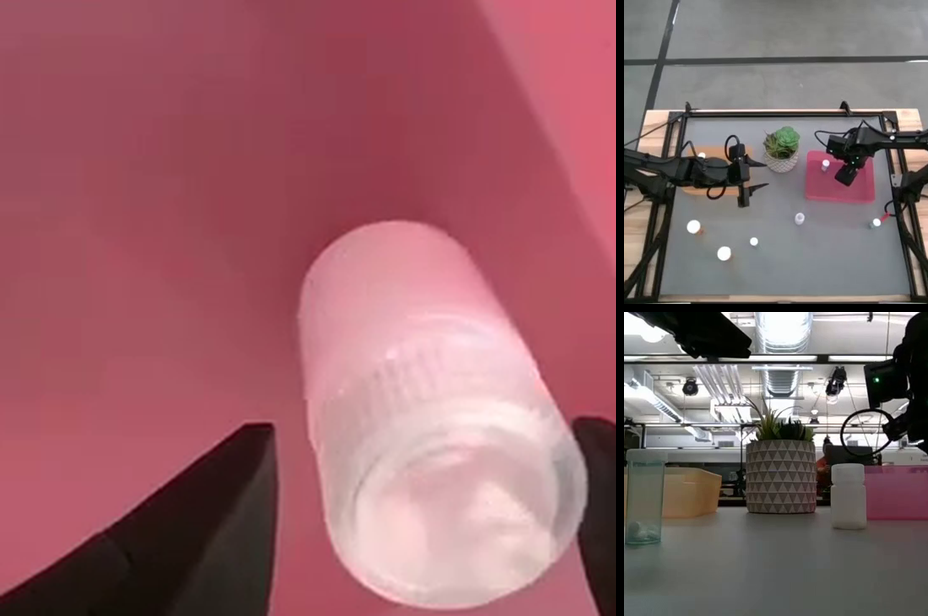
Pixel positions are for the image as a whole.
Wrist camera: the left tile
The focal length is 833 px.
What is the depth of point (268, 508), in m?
0.095
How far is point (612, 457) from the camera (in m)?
0.093
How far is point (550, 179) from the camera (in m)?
0.153
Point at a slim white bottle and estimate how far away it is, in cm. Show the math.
Pixel: (431, 418)
Endpoints: (318, 455), (539, 372)
Size in pixels = sqrt((539 - 318)^2 + (455 - 372)^2) = 236 px
Actual size ≈ 2.9 cm
Depth = focal length * actual size / size in pixels = 833 * 2.9 / 236 = 10.2 cm
